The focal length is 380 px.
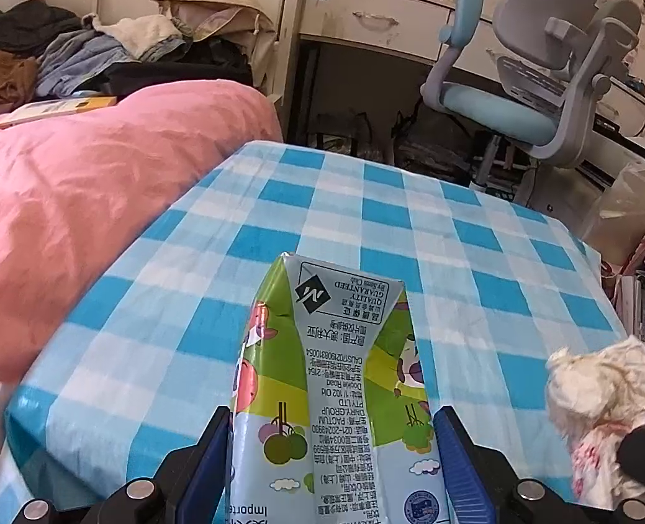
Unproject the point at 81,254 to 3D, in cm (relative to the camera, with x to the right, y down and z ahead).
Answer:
(-19.1, -1.2, 26.1)

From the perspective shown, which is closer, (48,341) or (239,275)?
(48,341)

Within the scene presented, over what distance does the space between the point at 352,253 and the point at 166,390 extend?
207 mm

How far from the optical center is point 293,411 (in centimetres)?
9.0

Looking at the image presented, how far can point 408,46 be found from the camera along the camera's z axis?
3.240 ft

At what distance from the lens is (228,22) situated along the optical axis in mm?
822

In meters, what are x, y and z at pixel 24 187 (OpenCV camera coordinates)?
(-0.275, -0.081, 0.272)

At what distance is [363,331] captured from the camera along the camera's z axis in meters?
0.112

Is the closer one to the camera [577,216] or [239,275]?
[239,275]

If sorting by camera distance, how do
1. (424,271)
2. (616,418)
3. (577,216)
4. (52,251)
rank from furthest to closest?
(577,216)
(424,271)
(52,251)
(616,418)

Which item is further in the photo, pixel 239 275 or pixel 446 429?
pixel 239 275

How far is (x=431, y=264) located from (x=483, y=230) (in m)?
0.135

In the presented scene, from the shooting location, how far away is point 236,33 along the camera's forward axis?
2.838 feet

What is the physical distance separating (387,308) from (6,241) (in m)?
0.279

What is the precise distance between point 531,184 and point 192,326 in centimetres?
127.4

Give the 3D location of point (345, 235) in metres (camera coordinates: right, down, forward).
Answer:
(0.022, -0.026, 0.370)

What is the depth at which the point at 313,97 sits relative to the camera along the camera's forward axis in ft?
5.203

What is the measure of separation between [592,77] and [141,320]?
0.879 meters

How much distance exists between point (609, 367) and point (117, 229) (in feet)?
1.149

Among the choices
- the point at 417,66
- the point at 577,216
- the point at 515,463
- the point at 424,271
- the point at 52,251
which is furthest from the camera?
the point at 417,66

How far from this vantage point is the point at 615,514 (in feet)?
0.165

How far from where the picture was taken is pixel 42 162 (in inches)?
12.93

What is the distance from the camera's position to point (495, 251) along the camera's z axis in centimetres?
40.5
